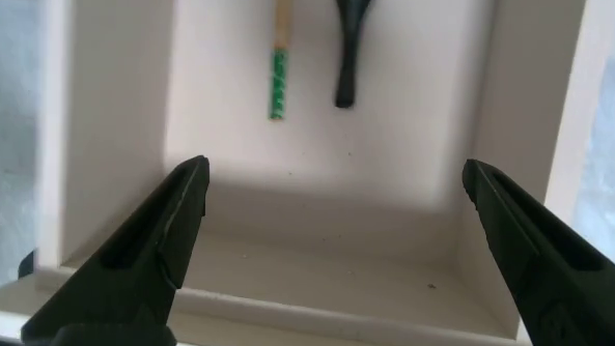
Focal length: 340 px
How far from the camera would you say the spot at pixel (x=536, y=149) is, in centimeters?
22.9 centimeters
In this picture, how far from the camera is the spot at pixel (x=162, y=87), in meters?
0.354 meters
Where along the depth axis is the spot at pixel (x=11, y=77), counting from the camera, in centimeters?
84.4 centimeters
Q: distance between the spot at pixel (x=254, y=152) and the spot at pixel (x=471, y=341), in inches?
10.2 inches
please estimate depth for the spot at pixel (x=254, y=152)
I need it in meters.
0.367 meters
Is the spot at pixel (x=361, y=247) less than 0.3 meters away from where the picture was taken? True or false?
false
